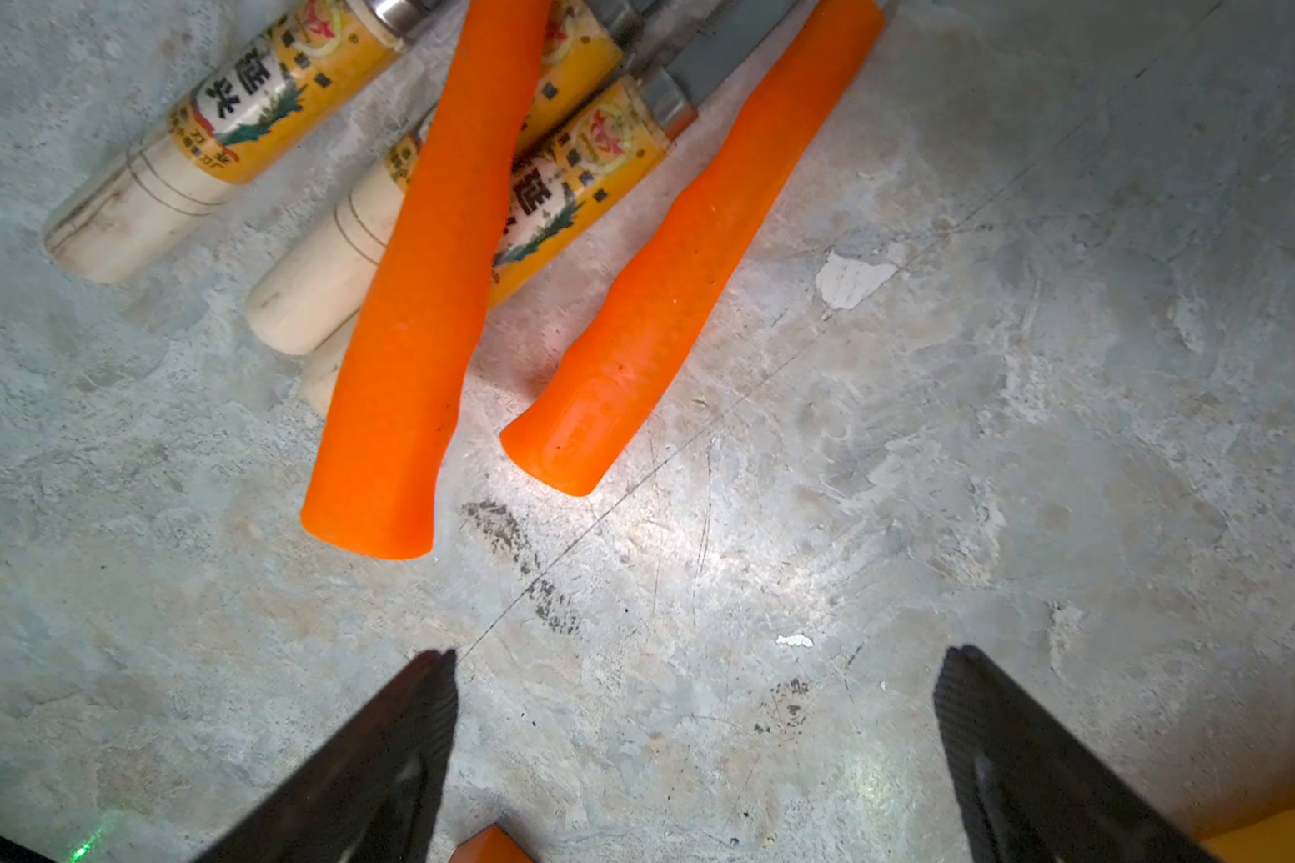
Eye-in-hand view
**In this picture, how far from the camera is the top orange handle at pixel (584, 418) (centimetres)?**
15.5

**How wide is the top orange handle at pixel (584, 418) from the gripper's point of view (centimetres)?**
2.1

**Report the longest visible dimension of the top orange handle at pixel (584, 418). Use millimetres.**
140

